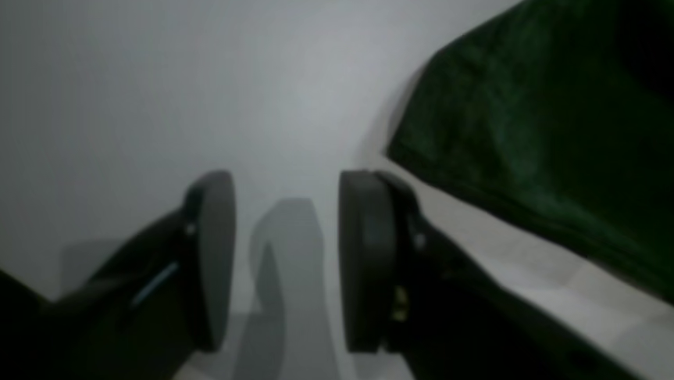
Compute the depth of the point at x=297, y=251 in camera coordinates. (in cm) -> 16.4 cm
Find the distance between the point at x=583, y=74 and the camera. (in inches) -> 6.7 in
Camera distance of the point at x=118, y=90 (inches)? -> 6.5 in
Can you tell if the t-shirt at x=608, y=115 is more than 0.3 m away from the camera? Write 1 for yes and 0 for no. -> 0
